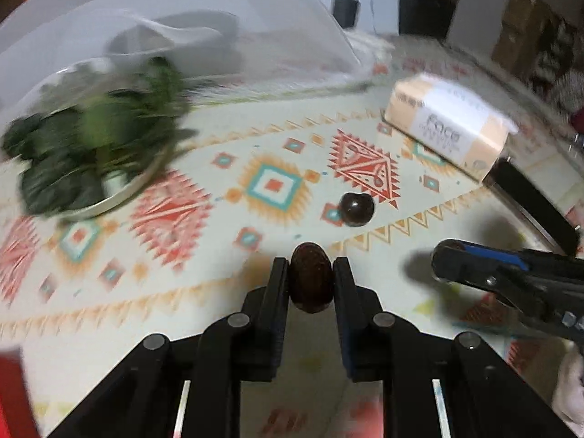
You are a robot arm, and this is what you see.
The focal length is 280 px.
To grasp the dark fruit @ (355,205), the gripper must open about 2.8 cm.
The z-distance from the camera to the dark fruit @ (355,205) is 21.0 cm.
